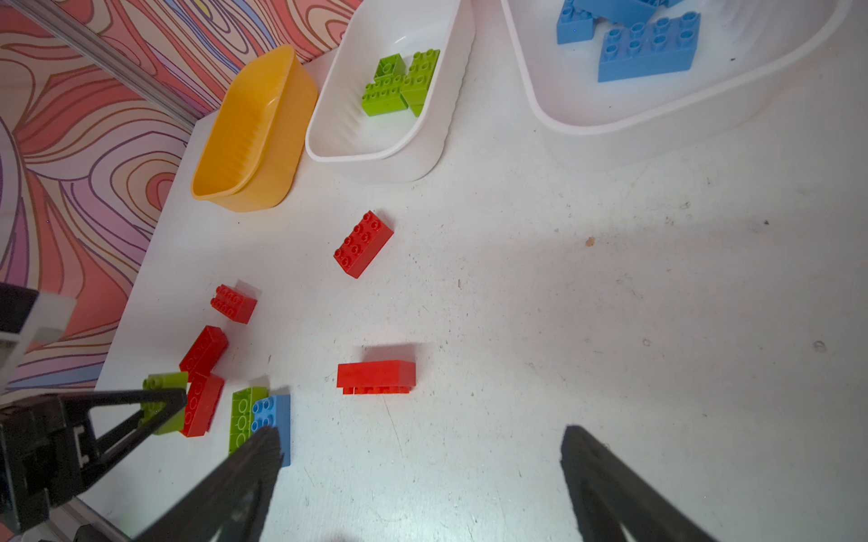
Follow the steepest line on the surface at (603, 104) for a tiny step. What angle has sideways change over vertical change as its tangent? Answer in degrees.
~88°

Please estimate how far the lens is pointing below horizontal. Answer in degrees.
~59°

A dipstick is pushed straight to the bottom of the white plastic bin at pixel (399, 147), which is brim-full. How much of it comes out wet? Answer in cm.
~6 cm

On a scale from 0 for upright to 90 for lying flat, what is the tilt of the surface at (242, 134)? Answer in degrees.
~8°

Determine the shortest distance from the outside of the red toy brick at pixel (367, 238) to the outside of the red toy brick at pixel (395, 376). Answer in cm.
~9 cm

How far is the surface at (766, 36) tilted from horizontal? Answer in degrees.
~81°

